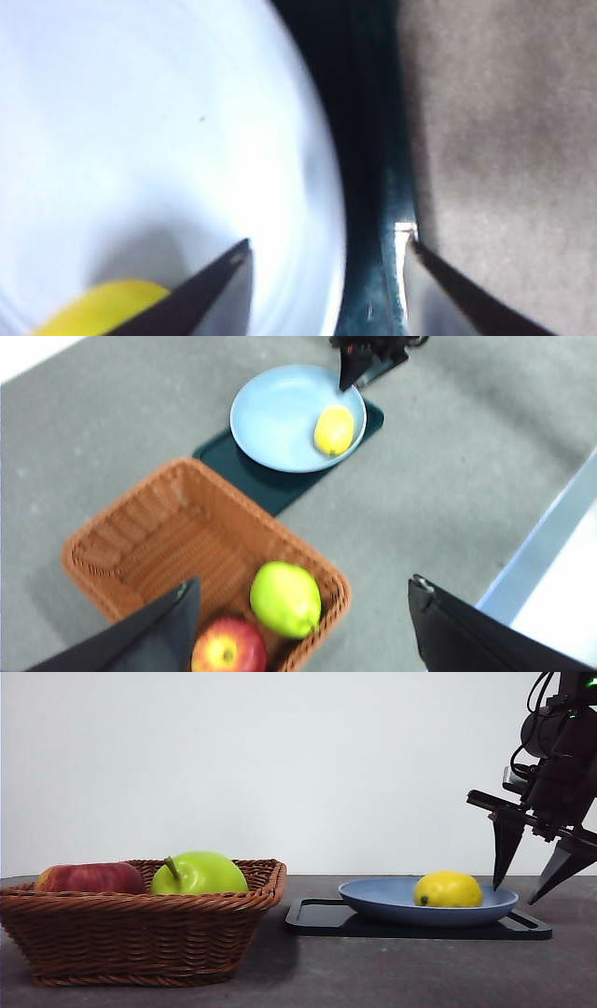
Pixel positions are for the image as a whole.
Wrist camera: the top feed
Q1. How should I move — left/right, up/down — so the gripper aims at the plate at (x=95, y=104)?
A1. Shift it 3.0 in to the left and 0.9 in up.

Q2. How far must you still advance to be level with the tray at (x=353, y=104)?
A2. About 1.6 in.

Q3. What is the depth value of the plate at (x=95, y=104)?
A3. Roughly 6.9 in.

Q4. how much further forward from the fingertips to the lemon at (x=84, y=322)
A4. The lemon at (x=84, y=322): 0.6 in.

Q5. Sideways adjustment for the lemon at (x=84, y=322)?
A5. Roughly 2.7 in to the left.

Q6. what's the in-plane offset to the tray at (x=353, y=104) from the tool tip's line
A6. Slide 0.2 in to the right and 1.2 in up.

